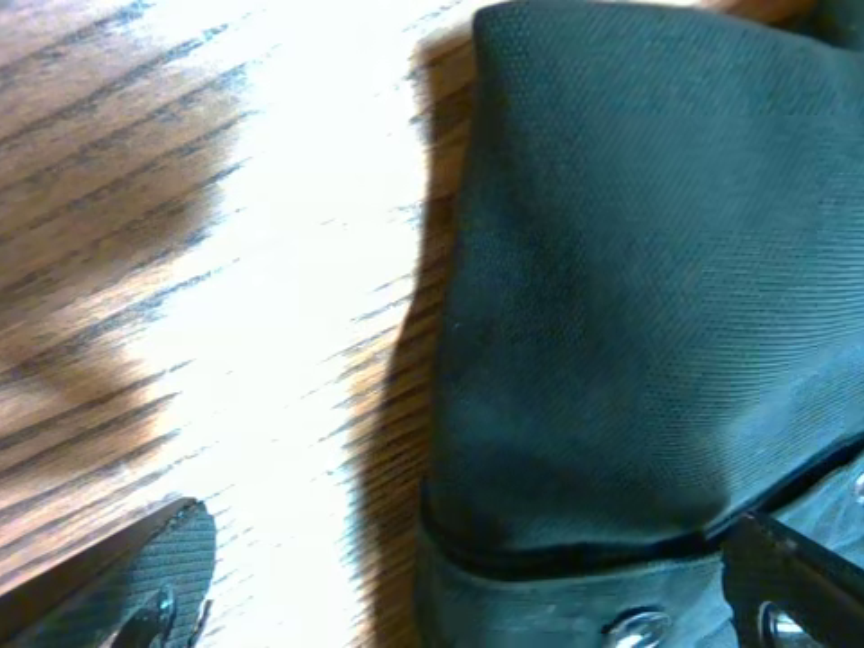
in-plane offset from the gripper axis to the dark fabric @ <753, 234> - Right 5 cm, then up 4 cm.
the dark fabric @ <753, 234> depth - 10 cm.
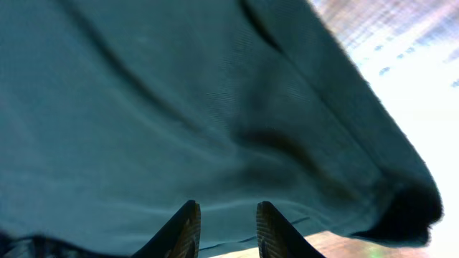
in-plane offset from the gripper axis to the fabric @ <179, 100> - Left 3 cm, then up 3 cm.
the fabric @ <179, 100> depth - 13 cm.
